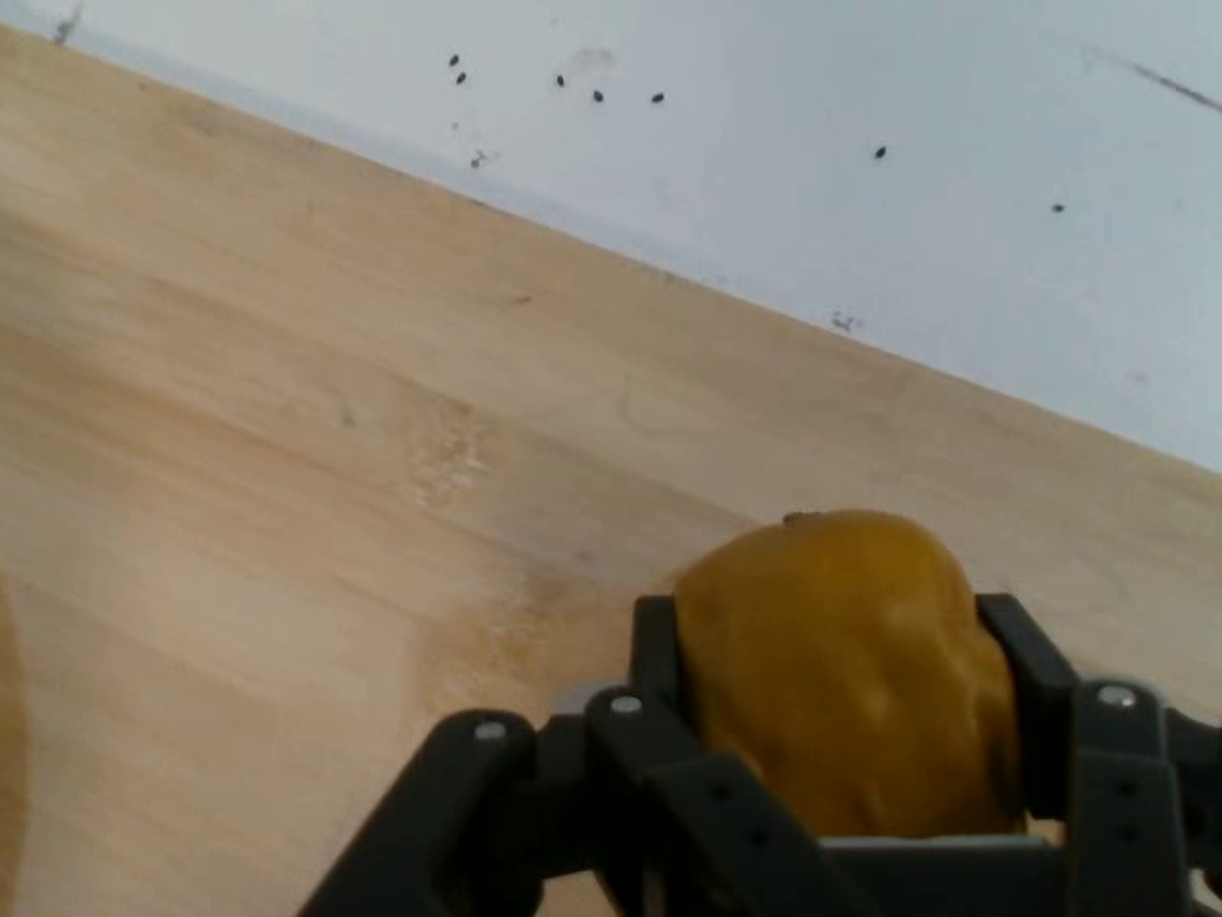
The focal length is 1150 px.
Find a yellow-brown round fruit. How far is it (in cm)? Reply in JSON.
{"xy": [842, 660], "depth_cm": 14.6}
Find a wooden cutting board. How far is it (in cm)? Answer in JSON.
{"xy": [358, 444], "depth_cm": 24.8}
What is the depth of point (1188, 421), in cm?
24.8
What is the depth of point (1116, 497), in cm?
23.6
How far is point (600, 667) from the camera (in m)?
0.23
